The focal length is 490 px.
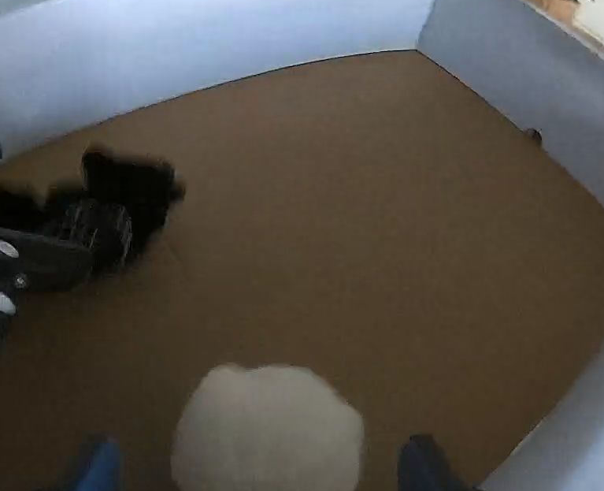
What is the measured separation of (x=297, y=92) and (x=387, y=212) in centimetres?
10.9

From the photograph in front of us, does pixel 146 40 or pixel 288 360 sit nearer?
pixel 288 360

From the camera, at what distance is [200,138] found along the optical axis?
0.883 feet

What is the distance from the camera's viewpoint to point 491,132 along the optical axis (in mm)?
336

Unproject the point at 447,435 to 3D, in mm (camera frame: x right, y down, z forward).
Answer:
(62, 76, 184)

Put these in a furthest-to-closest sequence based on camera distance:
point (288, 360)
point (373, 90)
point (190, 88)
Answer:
point (373, 90), point (190, 88), point (288, 360)

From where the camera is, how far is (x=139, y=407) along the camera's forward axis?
169 millimetres

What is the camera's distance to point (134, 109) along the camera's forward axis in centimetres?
27.2

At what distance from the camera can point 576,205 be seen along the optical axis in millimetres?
302

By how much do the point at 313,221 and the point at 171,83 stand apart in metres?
0.124

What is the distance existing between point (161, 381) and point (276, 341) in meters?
0.050

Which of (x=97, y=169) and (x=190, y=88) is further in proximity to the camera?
(x=190, y=88)

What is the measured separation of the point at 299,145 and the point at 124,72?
0.109 m

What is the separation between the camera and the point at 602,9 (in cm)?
207.6

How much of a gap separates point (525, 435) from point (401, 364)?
0.067 meters

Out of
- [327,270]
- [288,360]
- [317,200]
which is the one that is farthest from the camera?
[317,200]

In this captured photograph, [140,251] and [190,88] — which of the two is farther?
[190,88]

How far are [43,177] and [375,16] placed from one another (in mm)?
253

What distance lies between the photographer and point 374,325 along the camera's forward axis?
0.702 feet

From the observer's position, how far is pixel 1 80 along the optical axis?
20.1 cm

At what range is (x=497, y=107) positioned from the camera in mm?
352

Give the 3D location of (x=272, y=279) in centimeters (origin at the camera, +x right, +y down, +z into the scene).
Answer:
(-1.3, 1.5, 21.8)

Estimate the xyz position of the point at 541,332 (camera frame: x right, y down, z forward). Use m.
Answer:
(0.125, 0.041, 0.229)
